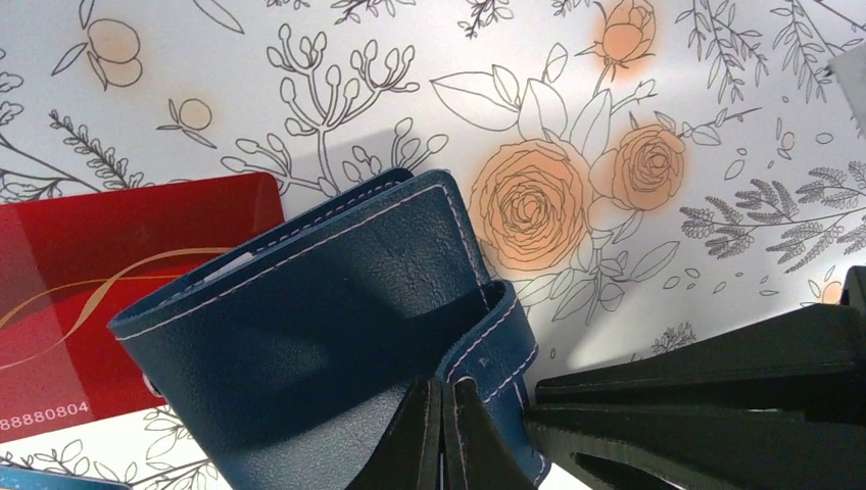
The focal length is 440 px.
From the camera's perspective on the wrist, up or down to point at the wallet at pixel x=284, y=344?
Up.
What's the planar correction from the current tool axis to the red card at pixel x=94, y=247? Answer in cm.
Left by 7.9 centimeters, up by 2.9 centimeters.
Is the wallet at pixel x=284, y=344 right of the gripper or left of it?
Left.
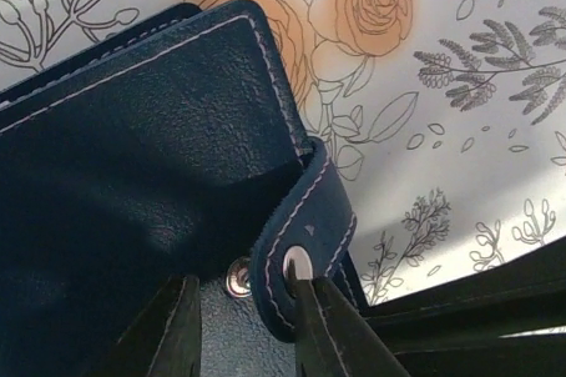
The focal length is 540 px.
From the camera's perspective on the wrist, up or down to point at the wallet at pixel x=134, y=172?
Up.
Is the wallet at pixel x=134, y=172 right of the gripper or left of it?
Left.
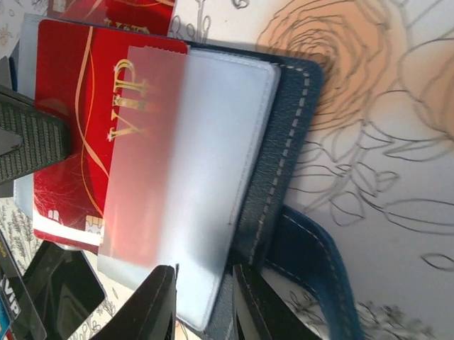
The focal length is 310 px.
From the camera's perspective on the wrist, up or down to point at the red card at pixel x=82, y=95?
Up.
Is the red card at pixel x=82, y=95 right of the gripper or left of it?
Left.
